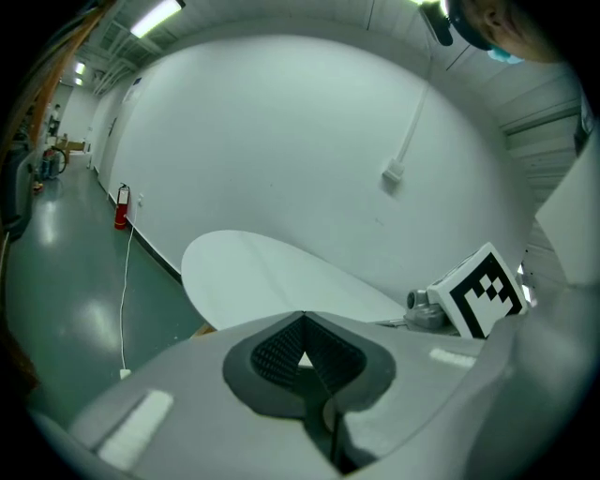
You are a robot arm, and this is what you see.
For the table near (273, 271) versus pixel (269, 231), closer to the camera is the table near (273, 271).
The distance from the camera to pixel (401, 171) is 22.1 inches.
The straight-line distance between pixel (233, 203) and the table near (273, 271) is 21.6 inches.
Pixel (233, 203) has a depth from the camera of 29.2 inches.
